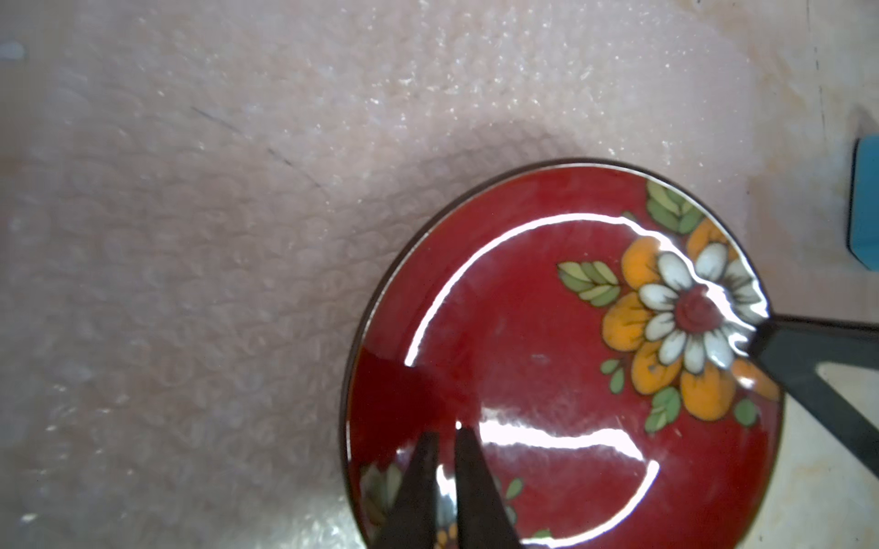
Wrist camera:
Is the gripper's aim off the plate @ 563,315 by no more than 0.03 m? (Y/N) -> N
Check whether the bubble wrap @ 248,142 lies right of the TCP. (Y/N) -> N
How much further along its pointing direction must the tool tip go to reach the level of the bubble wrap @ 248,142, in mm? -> 46 mm
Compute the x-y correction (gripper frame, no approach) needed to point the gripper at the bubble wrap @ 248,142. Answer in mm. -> 63 mm left and 78 mm up
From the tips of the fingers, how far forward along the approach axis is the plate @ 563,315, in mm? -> 39 mm
